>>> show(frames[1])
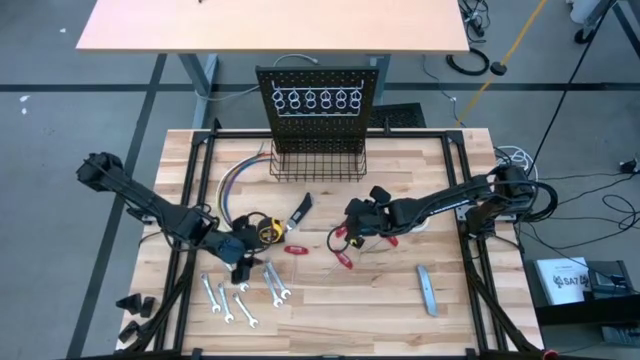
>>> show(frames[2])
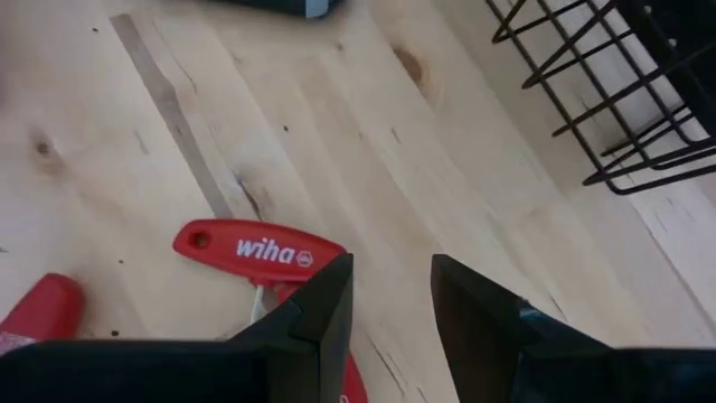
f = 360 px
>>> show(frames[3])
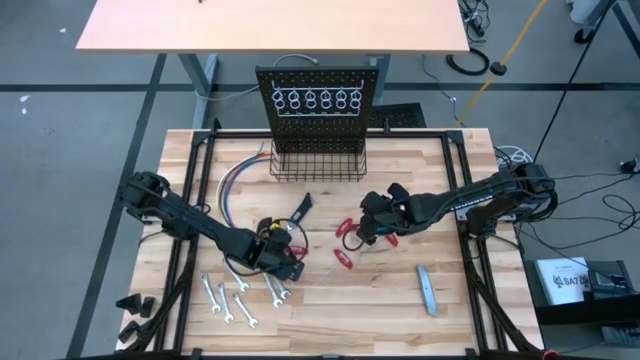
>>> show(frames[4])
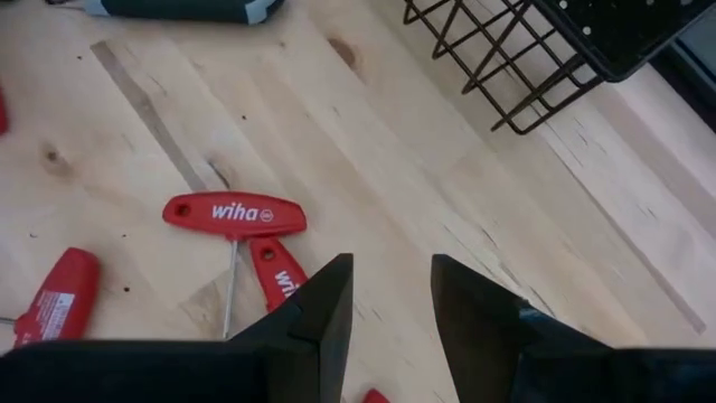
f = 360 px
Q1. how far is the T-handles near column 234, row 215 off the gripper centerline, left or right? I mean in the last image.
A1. Estimate: 7.9 cm to the left.

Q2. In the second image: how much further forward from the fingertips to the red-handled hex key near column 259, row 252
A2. 4.3 cm along the approach axis.

